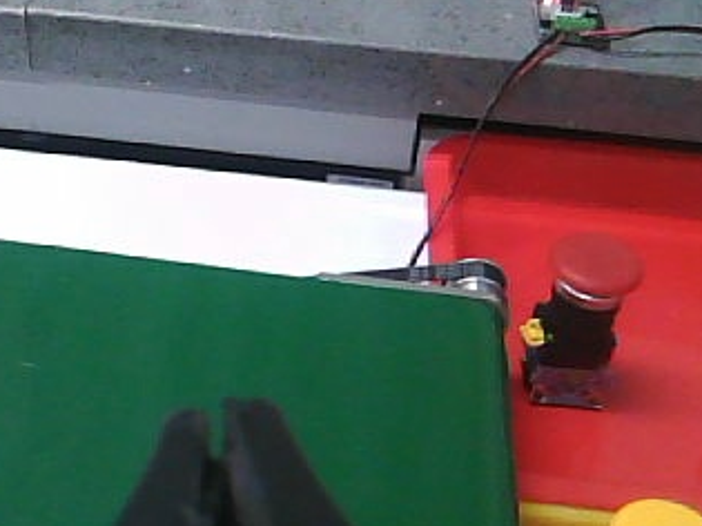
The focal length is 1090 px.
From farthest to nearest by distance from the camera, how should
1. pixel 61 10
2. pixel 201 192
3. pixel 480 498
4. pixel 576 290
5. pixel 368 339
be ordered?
pixel 201 192
pixel 61 10
pixel 576 290
pixel 368 339
pixel 480 498

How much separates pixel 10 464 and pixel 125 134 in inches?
11.84

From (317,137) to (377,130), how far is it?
0.035 m

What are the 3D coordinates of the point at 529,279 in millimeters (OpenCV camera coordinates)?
(91, 8, 584)

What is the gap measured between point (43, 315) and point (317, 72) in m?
0.229

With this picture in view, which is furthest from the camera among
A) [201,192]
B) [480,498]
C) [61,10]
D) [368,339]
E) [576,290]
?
[201,192]

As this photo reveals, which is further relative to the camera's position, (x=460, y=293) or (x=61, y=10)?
(x=61, y=10)

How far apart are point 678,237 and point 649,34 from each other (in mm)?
111

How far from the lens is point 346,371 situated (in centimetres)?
42.2

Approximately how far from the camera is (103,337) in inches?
16.53

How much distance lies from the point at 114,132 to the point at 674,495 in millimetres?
356

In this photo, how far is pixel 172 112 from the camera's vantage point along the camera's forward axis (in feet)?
2.032

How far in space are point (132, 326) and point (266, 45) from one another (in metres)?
0.212

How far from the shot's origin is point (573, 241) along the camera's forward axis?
48.7 cm

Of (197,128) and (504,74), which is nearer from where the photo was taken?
(504,74)

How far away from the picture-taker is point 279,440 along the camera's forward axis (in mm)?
105

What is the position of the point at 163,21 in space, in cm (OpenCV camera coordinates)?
(-10.0, -13.0, 57.7)

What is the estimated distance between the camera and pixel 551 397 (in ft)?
1.677

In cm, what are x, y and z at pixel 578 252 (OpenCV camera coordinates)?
(9.5, -0.5, 48.2)

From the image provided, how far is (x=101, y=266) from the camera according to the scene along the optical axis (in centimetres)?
45.0

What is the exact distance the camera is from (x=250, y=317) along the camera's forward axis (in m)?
0.437

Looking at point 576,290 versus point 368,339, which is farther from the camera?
point 576,290

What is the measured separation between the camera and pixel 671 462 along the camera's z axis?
0.497 meters
